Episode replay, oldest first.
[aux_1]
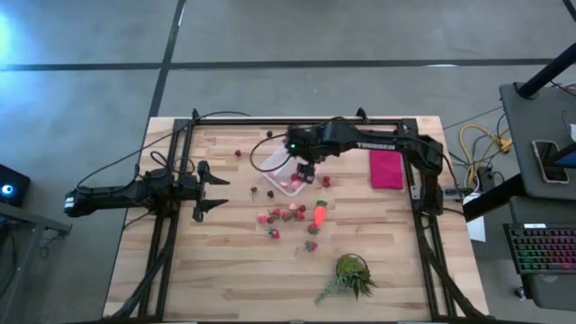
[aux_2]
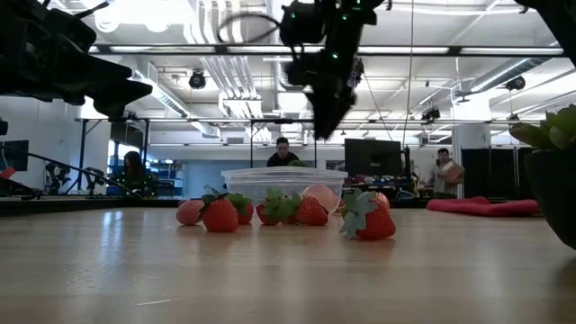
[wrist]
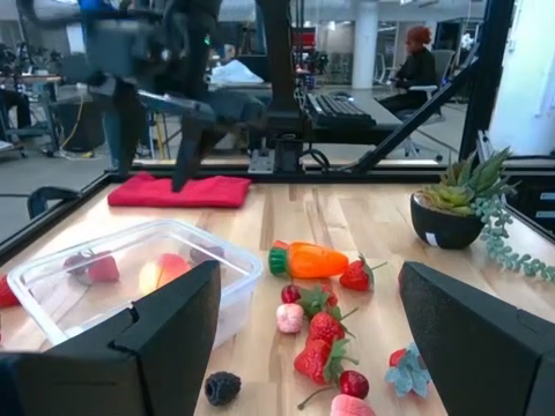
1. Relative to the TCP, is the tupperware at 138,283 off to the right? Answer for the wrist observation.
nope
